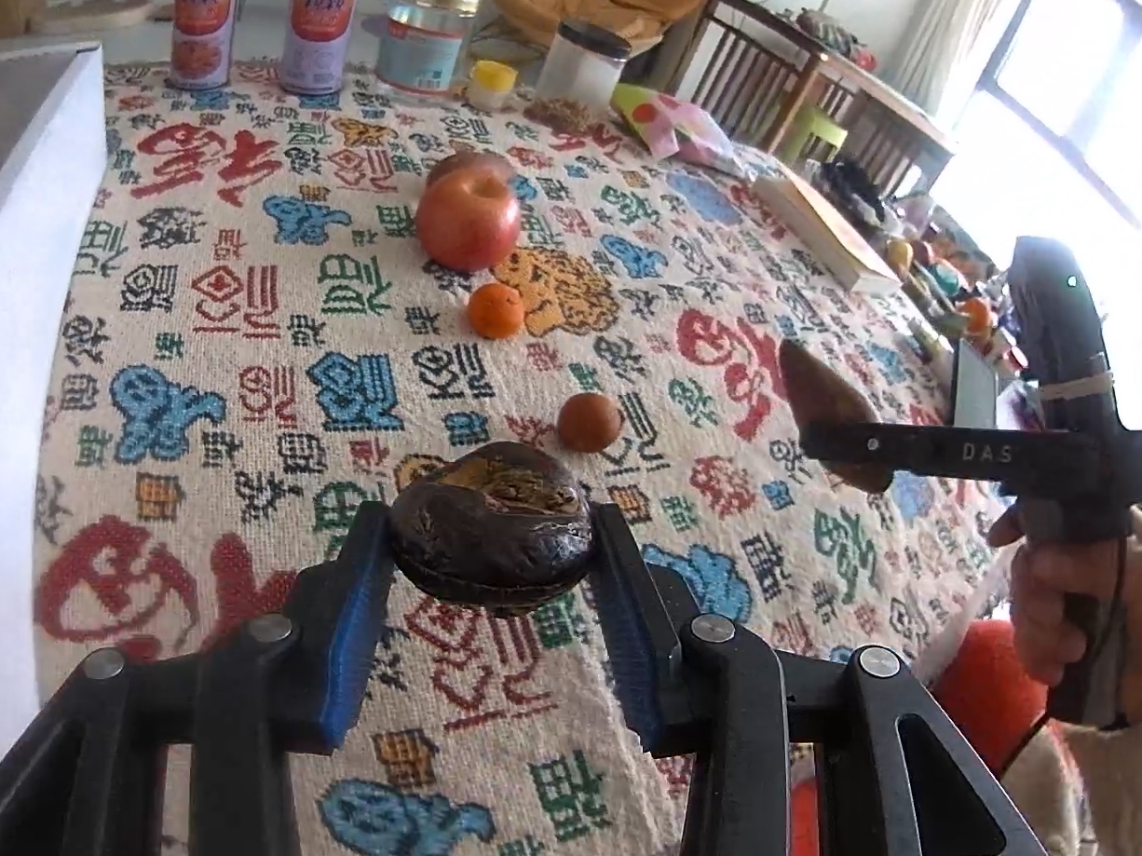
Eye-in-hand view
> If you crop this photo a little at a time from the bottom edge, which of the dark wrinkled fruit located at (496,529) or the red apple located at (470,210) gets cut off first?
the dark wrinkled fruit
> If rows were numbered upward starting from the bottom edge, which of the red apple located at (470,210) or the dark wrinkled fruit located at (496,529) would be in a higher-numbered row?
the red apple
